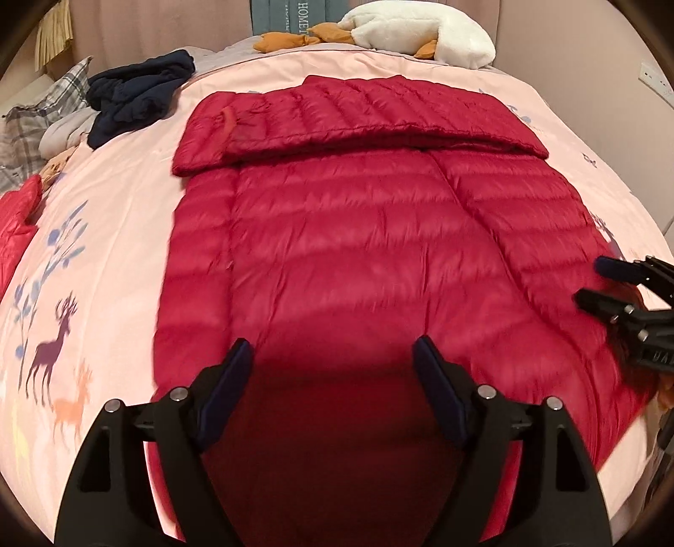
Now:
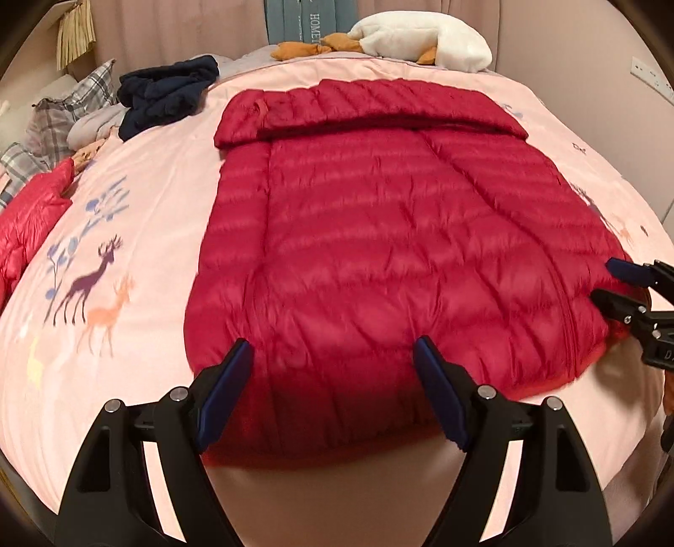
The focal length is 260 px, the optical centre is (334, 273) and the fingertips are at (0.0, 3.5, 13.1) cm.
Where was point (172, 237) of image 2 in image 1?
[123, 312]
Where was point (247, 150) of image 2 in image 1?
[208, 181]
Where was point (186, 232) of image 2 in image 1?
[138, 306]
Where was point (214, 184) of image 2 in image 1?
[170, 228]
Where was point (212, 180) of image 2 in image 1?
[168, 222]
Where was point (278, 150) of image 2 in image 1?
[245, 186]
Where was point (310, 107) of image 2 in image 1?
[290, 121]
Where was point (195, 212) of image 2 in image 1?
[147, 271]
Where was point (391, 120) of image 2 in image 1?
[396, 138]
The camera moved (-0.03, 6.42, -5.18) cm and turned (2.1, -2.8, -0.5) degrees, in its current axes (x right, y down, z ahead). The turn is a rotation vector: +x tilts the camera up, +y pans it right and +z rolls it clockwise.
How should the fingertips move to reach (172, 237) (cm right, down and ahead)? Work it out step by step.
In image 1: (123, 312)
Lens distortion: too large to triangulate
Estimated depth ~ 19.8 cm
Right of the camera ~ -14.4 cm
Down from the camera ~ -3.2 cm
From the fingertips = (right, down, depth) - fingertips = (-14.4, -3.2, 19.8) - (0.0, 3.5, 13.1) = (-14.4, -6.7, 6.7) cm
If I closed now, would that point be between the fingertips? no
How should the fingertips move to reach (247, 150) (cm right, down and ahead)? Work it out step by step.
In image 1: (208, 181)
Lens distortion: too large to triangulate
Estimated depth ~ 24.8 cm
Right of the camera ~ -9.5 cm
Down from the camera ~ -13.3 cm
From the fingertips = (right, down, depth) - fingertips = (-9.5, -13.3, 24.8) - (0.0, 3.5, 13.1) = (-9.5, -16.8, 11.7) cm
If I closed now, would that point be between the fingertips? no
